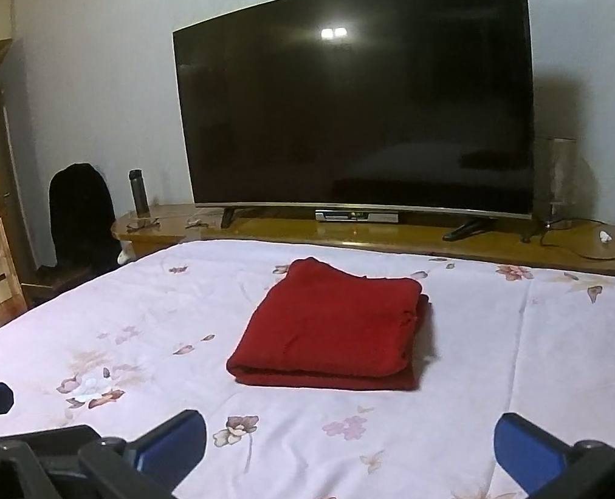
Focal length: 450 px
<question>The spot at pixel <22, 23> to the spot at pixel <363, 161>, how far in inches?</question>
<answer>approx. 106.5 inches</answer>
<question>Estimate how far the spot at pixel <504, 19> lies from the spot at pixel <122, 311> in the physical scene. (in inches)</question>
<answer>approx. 42.9 inches</answer>
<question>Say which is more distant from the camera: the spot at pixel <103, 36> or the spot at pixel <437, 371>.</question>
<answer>the spot at pixel <103, 36></answer>
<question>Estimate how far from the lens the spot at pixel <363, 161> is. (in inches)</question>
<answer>approx. 51.3 inches</answer>
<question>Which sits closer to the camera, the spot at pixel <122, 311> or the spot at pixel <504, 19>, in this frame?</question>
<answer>the spot at pixel <122, 311></answer>
